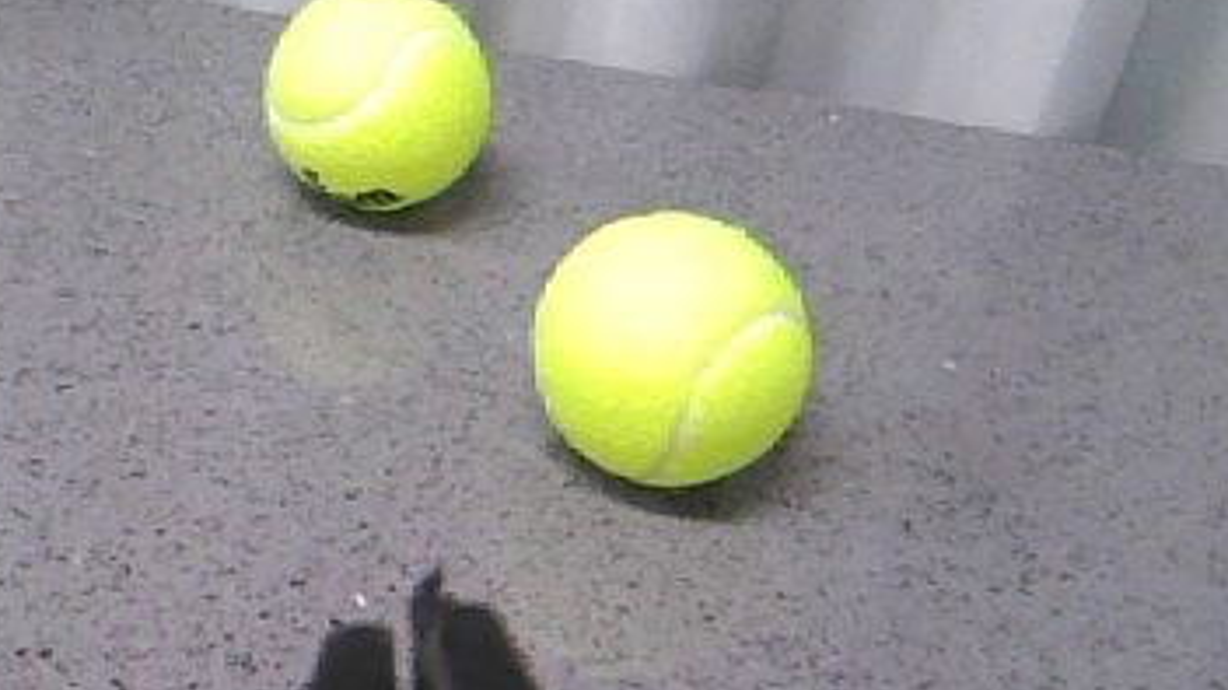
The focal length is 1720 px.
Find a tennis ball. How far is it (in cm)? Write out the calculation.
Location: (669, 320)
Edge pixels: (671, 211), (671, 485)
Apparent size = 485 - 211 = 274 px
Real size ≈ 6.5 cm
Distance = focal length · real size / apparent size = 1720 · 6.5 / 274 = 40.8 cm
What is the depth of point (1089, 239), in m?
0.573
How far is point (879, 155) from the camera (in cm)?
60.7
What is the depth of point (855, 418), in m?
0.466
